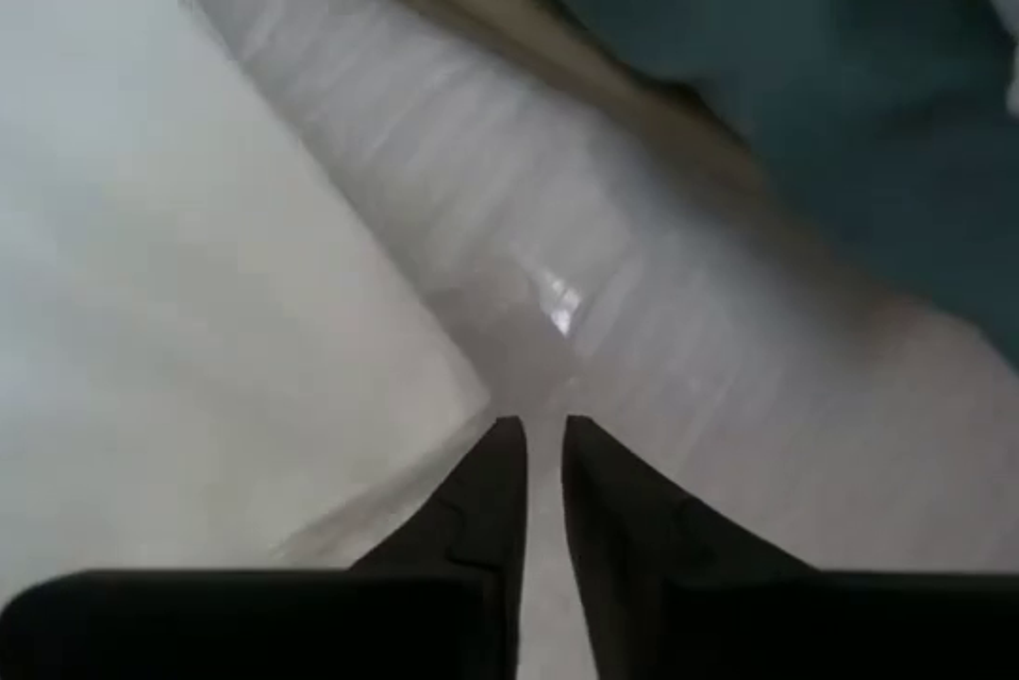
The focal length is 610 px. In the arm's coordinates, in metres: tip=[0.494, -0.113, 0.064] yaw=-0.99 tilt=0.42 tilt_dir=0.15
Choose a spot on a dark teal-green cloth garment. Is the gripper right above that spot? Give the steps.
Dark teal-green cloth garment: at (853, 84)
Where the gripper would land: (482, 415)
Offset right in the image ≈ 0.066 m
Offset up in the image ≈ 0.070 m
Image right, in the arm's axes = (cos(yaw), sin(yaw)) = (cos(-0.99), sin(-0.99)) = (0.549, -0.836)
Image up, in the arm's axes = (-sin(yaw), cos(yaw)) = (0.836, 0.549)
Move = offset right × image right + offset up × image up = 0.066 × (0.549, -0.836) + 0.070 × (0.836, 0.549) = (0.095, -0.017) m
New position = tip + move = (0.494, -0.113) + (0.095, -0.017) = (0.589, -0.130) m
Distance to move = √(0.095² + (-0.017)²) = 0.097 m
Lined up (within 0.02 m)? 0.097 ≥ 0.02, so no
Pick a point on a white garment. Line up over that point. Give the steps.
White garment: at (170, 367)
Where the gripper would land: (482, 415)
Offset right in the image ≈ -0.078 m
Offset up in the image ≈ 0.013 m
Image right, in the arm's axes = (cos(yaw), sin(yaw)) = (cos(-0.99), sin(-0.99)) = (0.549, -0.836)
Image up, in the arm's axes = (-sin(yaw), cos(yaw)) = (0.836, 0.549)
Move = offset right × image right + offset up × image up = -0.078 × (0.549, -0.836) + 0.013 × (0.836, 0.549) = (-0.032, 0.072) m
New position = tip + move = (0.494, -0.113) + (-0.032, 0.072) = (0.462, -0.041) m
Distance to move = √((-0.032)² + 0.072²) = 0.079 m
Lined up already (within 0.02 m)? 0.079 ≥ 0.02, so no
